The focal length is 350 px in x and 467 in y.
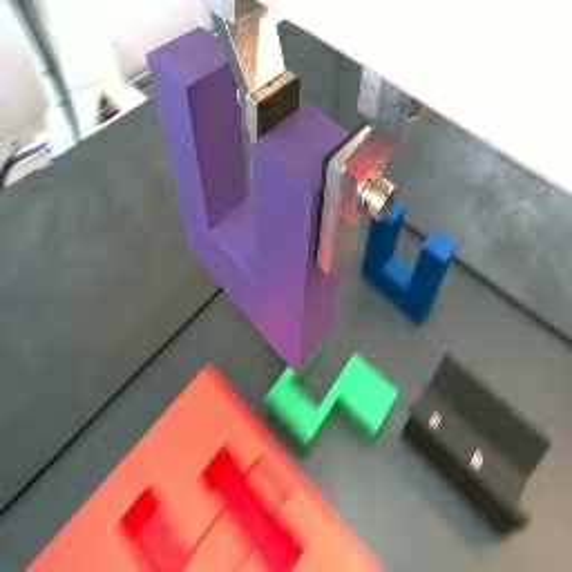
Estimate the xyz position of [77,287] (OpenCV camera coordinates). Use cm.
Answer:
(-23.0, -0.1, 39.5)

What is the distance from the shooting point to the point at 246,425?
351mm

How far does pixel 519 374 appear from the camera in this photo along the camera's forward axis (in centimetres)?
43.7

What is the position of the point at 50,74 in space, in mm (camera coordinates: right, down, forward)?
(-311, -218, 470)

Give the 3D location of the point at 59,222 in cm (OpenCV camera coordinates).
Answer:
(-24.3, -5.5, 38.3)

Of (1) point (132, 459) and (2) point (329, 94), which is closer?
(1) point (132, 459)

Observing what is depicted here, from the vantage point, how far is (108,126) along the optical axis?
40.7cm

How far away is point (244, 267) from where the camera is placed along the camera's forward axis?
0.660 ft

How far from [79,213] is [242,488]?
0.29 meters

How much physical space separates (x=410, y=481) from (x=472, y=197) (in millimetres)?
319

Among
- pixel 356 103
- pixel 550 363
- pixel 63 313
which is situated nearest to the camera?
pixel 63 313

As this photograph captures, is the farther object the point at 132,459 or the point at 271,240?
the point at 132,459

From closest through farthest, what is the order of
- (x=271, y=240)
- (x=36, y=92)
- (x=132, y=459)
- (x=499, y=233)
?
(x=271, y=240)
(x=132, y=459)
(x=499, y=233)
(x=36, y=92)

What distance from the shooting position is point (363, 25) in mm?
74

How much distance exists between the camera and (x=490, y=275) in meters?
0.50

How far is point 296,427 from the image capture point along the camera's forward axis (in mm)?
377

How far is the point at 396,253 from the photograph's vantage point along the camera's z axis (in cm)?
53.5

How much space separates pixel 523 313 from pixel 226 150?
1.550ft

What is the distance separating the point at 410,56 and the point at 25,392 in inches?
17.27

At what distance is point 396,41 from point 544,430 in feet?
1.52

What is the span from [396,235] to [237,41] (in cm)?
37.6

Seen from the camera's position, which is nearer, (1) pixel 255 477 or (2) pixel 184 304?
(1) pixel 255 477

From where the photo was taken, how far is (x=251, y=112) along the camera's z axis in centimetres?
13.7
